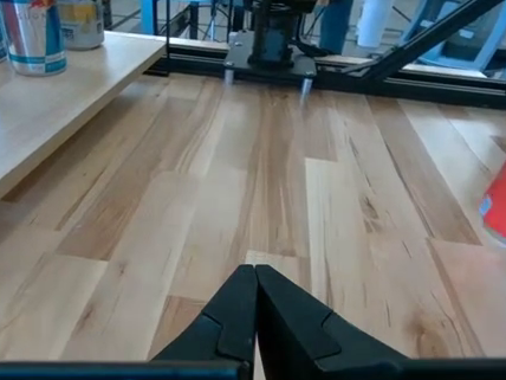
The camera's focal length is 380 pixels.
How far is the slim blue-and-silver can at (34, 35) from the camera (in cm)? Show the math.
True size ≈ 4.9 cm
Endpoints: (7, 40), (60, 31)
Size in pixels = √((60 − 7)² + (40 − 31)²) = 54 px
Distance from the camera = focal length × true size / size in pixels = 380 × 4.9 / 54 = 34.5 cm
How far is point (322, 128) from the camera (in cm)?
43.8
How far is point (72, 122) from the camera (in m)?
0.313
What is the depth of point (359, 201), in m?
0.326
